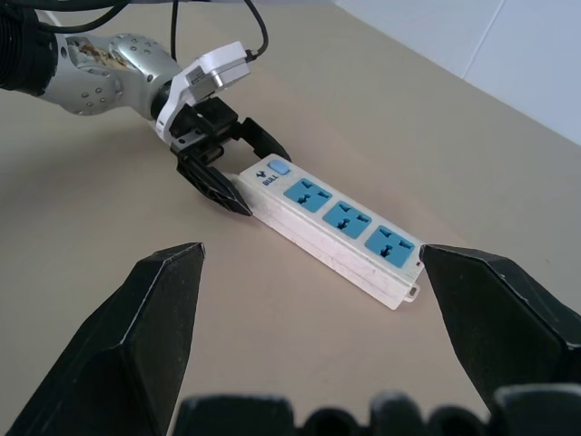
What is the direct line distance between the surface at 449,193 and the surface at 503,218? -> 6.7 centimeters
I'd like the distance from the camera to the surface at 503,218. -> 41.9 centimeters
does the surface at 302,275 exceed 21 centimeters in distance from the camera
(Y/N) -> Y
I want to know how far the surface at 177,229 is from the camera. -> 30.8 centimeters
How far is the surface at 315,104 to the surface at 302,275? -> 29.6 centimeters
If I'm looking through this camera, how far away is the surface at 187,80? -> 29.8 centimeters
